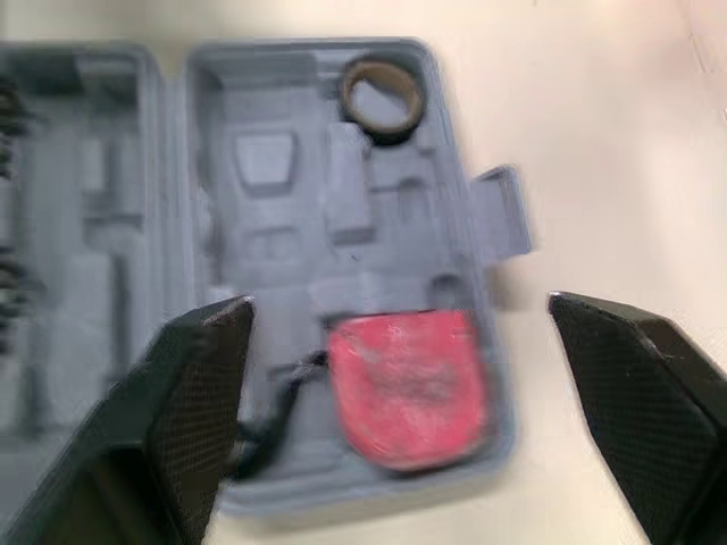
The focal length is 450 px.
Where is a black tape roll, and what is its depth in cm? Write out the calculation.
Pixel: (387, 76)
Endpoints: (347, 71), (415, 127)
Size in the image = √((415 − 347)² + (127 − 71)²) = 88 px
Physical size ≈ 4.4 cm
Distance from the camera = focal length × physical size / size in the image = 450 × 4.4 / 88 = 22.5 cm
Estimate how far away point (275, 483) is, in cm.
16.7
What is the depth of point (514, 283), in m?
0.216
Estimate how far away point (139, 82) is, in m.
0.196
